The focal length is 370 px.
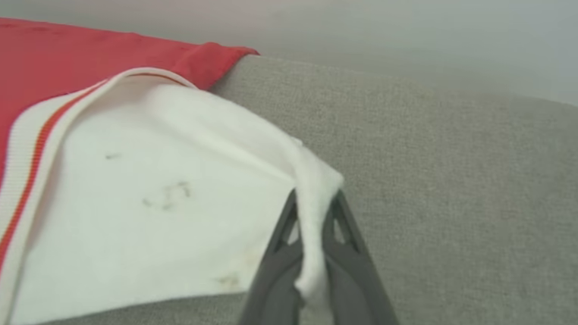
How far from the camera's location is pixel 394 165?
23.6 cm

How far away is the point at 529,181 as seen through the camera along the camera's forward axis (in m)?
0.235

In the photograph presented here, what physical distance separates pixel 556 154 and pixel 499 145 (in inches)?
1.73

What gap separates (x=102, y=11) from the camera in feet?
1.604

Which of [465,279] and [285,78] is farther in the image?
[285,78]

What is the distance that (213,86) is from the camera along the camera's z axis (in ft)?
0.905

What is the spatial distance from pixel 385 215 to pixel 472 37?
335 millimetres

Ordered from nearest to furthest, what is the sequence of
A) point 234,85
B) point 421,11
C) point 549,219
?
1. point 549,219
2. point 234,85
3. point 421,11

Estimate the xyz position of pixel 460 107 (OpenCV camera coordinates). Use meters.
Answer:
(0.129, -0.042, 0.271)

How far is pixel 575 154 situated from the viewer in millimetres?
252

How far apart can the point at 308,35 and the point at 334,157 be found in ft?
0.934

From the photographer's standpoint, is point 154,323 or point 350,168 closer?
point 154,323

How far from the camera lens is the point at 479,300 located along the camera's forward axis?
0.192m

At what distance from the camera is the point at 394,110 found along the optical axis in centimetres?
26.5

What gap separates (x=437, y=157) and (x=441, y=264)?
7.4 centimetres

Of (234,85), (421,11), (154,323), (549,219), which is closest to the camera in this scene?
(154,323)

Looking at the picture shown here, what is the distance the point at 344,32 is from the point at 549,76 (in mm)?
278

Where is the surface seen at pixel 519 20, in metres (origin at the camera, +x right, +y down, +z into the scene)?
(0.265, -0.165, 0.412)

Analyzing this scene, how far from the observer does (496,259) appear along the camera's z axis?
204 mm

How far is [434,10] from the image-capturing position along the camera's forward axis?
421 mm

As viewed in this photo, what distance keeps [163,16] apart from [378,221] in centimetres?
40.3

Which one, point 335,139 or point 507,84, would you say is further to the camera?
point 507,84

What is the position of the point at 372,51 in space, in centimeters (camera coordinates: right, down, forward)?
(10.8, -14.4, 48.0)
